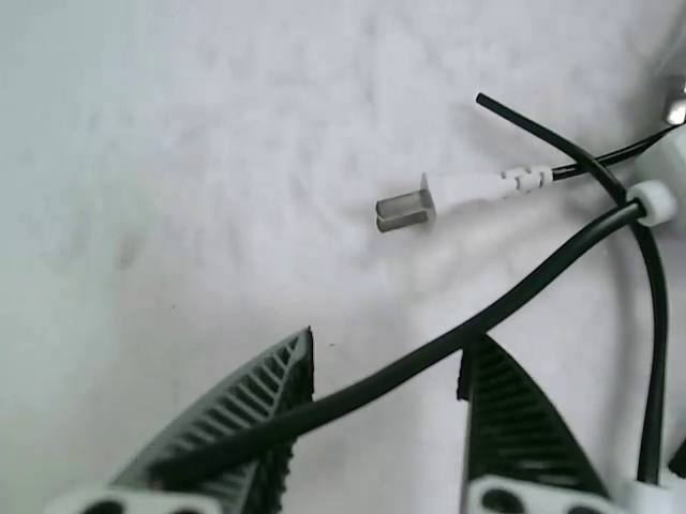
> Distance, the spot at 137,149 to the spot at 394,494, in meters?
0.149 m.
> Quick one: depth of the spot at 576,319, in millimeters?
137 mm.
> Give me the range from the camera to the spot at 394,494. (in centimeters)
13.7 cm.
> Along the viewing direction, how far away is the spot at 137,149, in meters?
0.183 m.
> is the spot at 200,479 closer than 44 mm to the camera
No.
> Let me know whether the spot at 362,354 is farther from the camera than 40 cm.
No.
